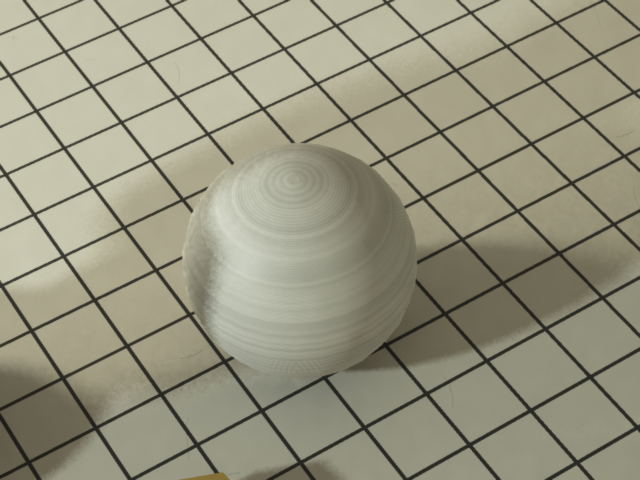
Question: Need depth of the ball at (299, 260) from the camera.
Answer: 447mm

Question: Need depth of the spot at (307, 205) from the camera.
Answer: 451mm

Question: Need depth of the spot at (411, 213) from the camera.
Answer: 536mm

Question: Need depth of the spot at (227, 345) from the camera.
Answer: 468mm

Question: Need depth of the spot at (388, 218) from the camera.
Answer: 461mm

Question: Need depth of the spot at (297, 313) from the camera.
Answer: 450mm

